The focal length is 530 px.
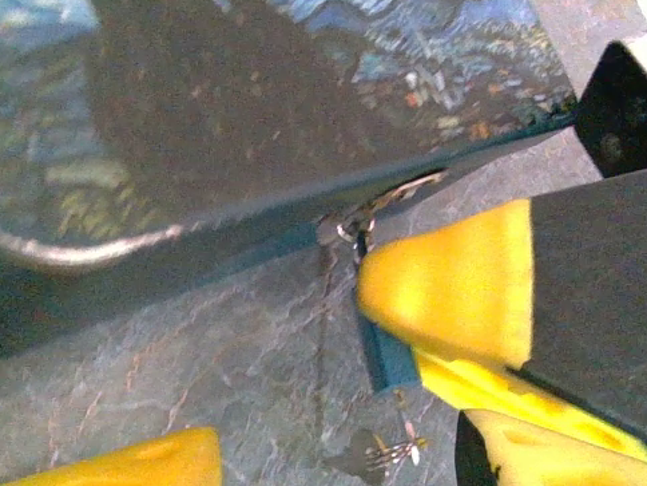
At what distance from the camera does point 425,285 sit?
105 millimetres

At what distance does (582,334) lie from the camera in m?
0.093

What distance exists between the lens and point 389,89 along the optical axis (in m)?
0.110

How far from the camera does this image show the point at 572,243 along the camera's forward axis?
0.330ft

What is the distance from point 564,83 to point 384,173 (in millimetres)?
94

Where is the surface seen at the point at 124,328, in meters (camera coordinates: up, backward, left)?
(-0.022, -0.134, 0.050)

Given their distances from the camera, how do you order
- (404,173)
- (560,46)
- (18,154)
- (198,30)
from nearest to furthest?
(18,154) < (198,30) < (404,173) < (560,46)

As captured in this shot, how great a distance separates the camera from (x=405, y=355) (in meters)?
0.121

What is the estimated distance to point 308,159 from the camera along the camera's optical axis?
3.53 inches

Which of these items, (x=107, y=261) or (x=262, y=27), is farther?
(x=262, y=27)

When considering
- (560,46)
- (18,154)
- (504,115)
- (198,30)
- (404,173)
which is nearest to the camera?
(18,154)

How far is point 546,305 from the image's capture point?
0.314 feet

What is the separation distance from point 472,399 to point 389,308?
0.039 m

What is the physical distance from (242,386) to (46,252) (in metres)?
0.094

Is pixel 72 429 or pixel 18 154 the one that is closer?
pixel 18 154

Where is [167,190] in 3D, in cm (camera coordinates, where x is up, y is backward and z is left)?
(0.7, -7.3, 2.1)

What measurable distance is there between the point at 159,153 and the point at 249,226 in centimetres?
2.0

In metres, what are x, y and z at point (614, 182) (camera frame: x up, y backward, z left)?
(0.012, -0.105, -0.059)

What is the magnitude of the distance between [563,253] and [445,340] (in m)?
0.028

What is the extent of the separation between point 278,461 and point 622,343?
0.311 ft

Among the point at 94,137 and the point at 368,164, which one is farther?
the point at 368,164

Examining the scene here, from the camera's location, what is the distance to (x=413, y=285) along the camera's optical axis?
0.106 m

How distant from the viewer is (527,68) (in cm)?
15.1
